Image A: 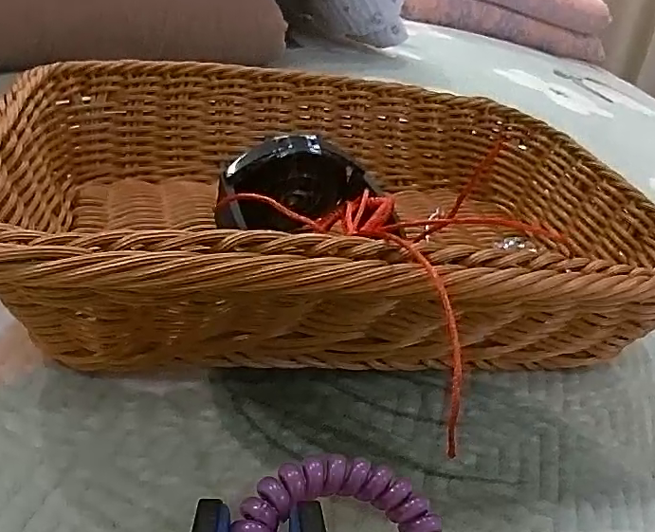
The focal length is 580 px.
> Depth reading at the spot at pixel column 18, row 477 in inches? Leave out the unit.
5.5
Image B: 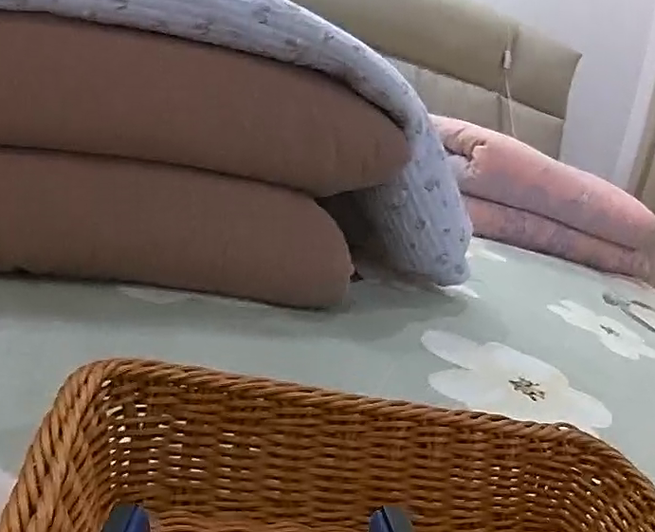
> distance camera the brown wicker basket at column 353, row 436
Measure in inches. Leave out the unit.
10.2
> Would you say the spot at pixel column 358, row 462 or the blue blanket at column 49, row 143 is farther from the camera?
blue blanket at column 49, row 143
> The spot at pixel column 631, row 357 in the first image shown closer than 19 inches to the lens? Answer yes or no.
Yes
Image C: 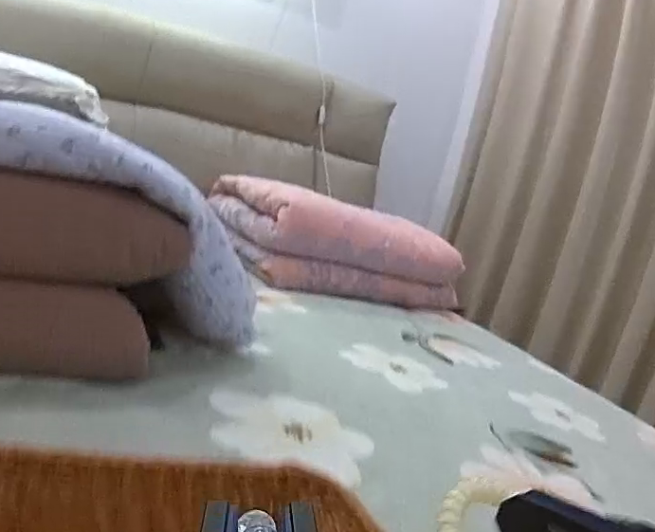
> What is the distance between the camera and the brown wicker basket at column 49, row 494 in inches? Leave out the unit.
13.1
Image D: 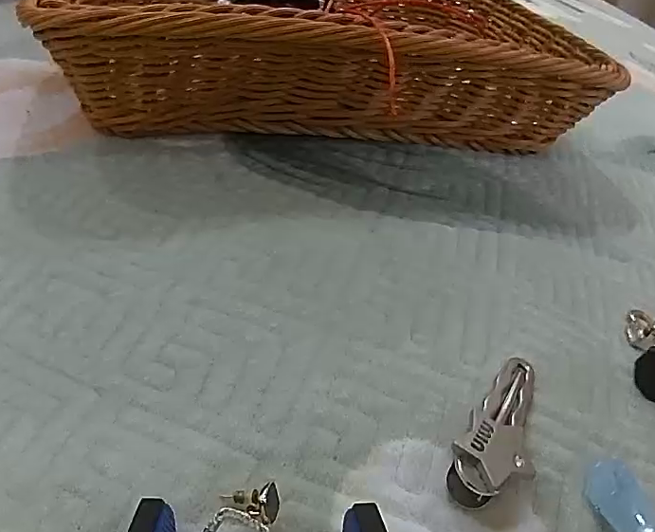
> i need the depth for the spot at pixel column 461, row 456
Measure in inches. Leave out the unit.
5.4
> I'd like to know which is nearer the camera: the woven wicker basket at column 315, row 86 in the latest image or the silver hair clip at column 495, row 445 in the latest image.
silver hair clip
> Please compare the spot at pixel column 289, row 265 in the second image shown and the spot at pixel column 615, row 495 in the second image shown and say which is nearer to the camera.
spot at pixel column 615, row 495 in the second image shown
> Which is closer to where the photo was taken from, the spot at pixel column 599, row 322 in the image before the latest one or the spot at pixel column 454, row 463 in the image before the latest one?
spot at pixel column 454, row 463 in the image before the latest one
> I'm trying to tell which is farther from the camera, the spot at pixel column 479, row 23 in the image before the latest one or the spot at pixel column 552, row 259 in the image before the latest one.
spot at pixel column 479, row 23 in the image before the latest one
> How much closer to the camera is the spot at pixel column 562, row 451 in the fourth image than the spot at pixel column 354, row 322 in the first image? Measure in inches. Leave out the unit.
1.0
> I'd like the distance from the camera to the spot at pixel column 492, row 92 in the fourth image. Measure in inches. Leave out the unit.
10.0
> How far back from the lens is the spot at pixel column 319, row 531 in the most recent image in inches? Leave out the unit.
4.7
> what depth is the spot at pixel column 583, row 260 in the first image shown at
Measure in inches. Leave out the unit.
6.9
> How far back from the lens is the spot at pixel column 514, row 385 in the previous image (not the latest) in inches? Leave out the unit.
43.9
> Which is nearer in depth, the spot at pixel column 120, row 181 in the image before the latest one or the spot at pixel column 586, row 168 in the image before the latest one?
spot at pixel column 120, row 181 in the image before the latest one
